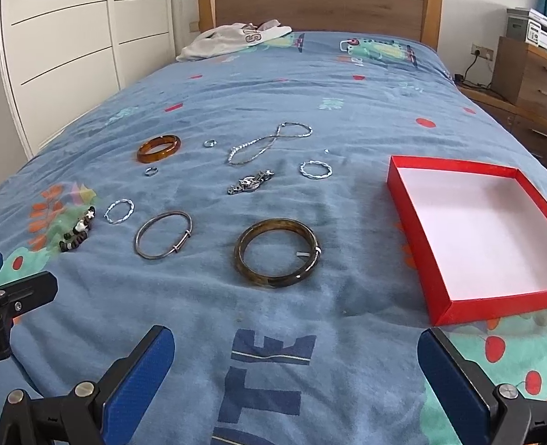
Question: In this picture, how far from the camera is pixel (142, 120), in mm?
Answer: 551 mm

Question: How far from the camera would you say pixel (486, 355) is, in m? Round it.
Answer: 0.15 m

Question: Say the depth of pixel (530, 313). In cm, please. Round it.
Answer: 17 cm

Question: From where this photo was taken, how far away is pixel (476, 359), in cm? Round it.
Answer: 15 cm

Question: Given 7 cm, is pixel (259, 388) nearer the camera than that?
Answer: no

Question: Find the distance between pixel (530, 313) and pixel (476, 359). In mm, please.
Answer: 88 mm

